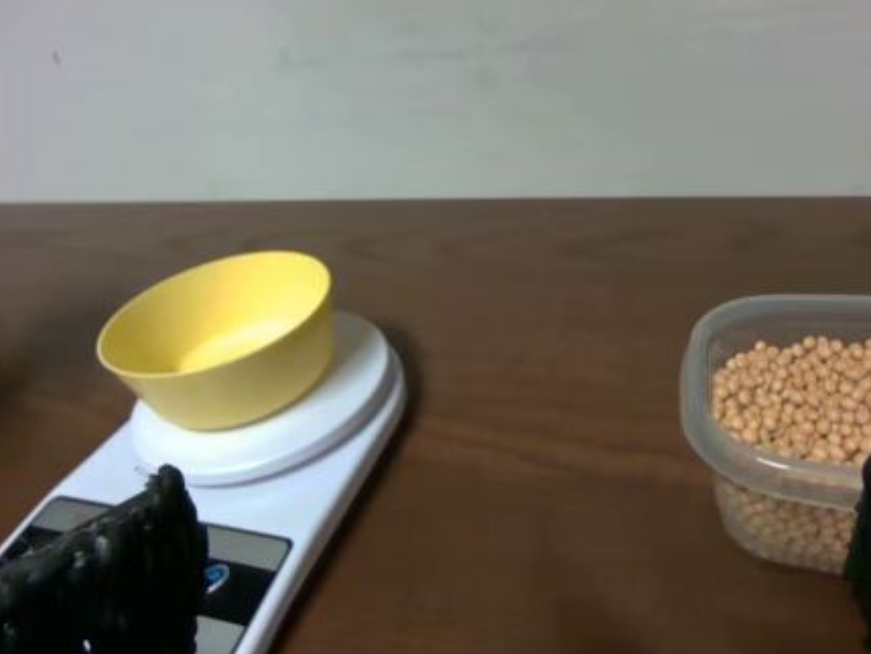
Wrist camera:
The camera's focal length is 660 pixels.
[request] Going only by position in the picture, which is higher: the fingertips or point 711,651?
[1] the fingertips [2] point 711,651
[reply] 1
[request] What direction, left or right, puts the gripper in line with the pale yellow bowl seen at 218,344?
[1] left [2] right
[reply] 1
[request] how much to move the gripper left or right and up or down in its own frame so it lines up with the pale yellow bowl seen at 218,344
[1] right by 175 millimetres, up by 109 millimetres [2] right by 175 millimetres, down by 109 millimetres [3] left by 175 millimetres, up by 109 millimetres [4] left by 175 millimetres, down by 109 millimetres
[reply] 4
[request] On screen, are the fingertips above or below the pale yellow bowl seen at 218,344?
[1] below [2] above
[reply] 1
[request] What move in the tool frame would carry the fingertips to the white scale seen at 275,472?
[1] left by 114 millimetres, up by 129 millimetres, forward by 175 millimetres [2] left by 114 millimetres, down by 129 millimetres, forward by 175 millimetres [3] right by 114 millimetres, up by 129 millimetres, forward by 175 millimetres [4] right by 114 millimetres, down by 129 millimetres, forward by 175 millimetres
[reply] 2
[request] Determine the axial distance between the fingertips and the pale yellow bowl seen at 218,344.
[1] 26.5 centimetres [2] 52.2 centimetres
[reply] 1
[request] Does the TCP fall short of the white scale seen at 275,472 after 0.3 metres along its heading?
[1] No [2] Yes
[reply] 1
